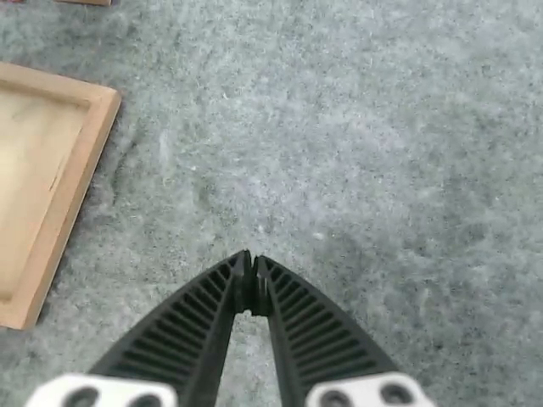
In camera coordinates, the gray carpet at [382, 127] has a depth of 20.9 centimeters.
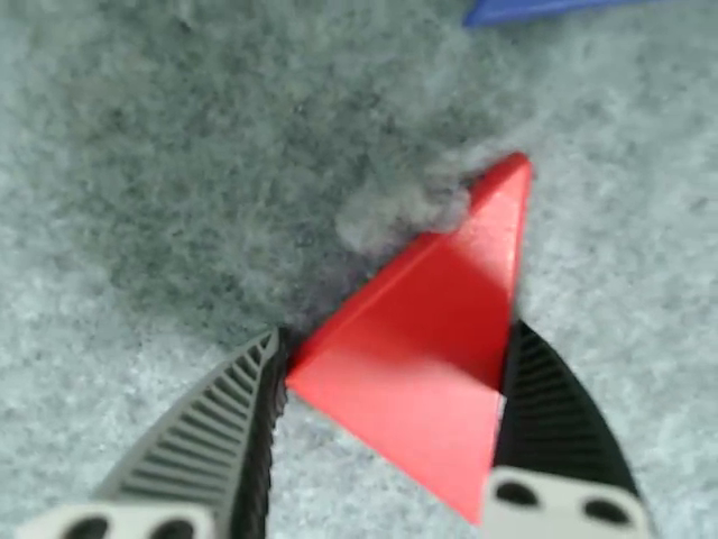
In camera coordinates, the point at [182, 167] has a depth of 10.4 centimeters.
